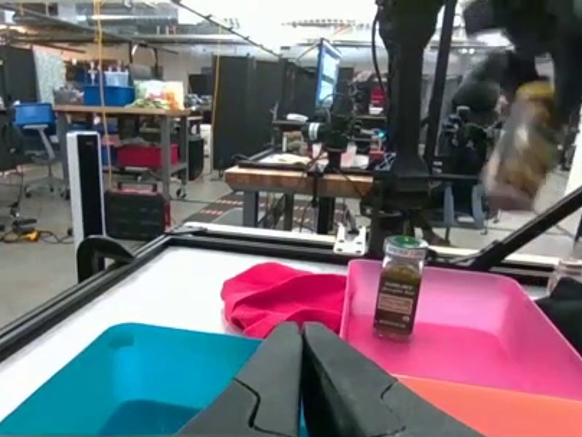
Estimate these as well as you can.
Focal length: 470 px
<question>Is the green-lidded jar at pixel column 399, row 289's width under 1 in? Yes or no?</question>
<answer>No</answer>
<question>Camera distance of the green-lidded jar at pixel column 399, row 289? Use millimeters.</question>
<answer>495 mm</answer>
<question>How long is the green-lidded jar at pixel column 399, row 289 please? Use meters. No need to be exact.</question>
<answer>0.11 m</answer>
